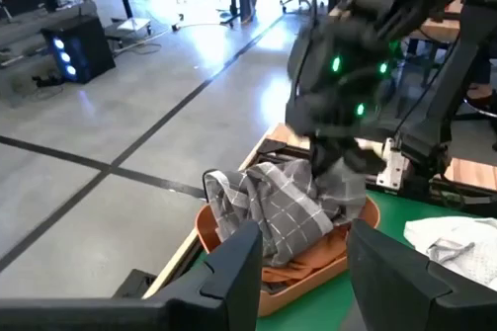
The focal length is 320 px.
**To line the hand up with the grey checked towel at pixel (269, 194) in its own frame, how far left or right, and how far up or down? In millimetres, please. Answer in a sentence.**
Move 19 mm to the left and 131 mm down.

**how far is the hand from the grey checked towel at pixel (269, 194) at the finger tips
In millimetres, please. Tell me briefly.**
Something like 383 mm.

